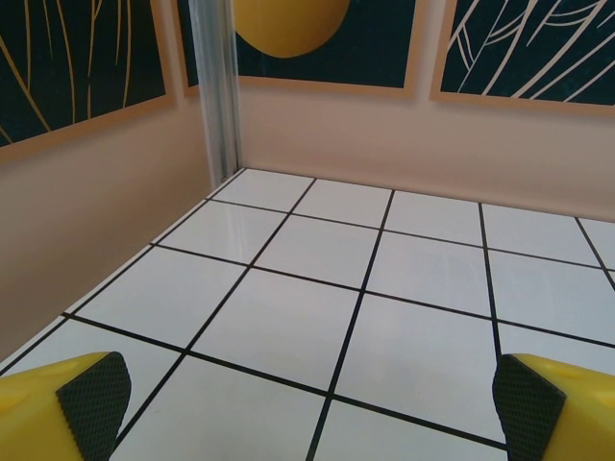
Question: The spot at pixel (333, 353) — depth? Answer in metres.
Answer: 0.254

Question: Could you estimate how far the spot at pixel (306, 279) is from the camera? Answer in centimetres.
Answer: 32.1

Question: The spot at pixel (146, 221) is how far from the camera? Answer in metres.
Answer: 0.413

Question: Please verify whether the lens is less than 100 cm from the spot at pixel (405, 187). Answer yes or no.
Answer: yes

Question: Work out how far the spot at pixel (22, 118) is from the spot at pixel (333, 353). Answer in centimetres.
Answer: 28.5

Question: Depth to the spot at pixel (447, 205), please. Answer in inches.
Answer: 17.2

